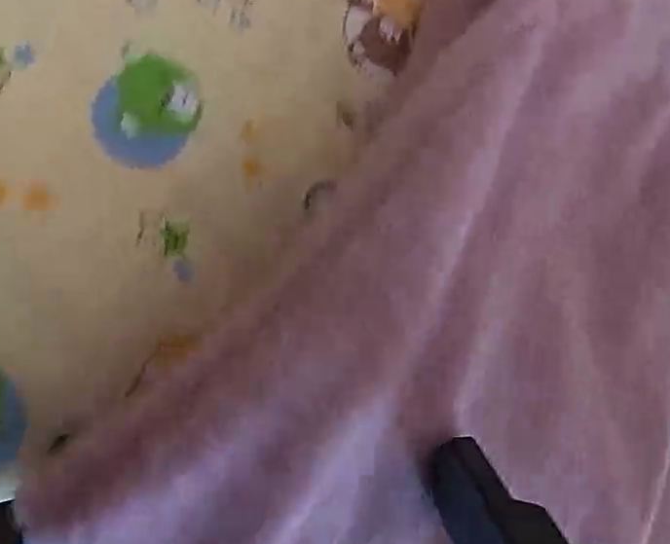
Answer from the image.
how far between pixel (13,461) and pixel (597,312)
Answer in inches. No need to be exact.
7 inches.

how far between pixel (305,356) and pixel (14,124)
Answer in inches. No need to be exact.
4 inches.

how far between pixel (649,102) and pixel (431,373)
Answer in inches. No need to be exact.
6 inches.

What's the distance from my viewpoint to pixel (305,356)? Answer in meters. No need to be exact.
0.11 meters.

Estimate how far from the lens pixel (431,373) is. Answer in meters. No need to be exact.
0.13 meters.

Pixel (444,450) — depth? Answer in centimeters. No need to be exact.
12 centimeters.

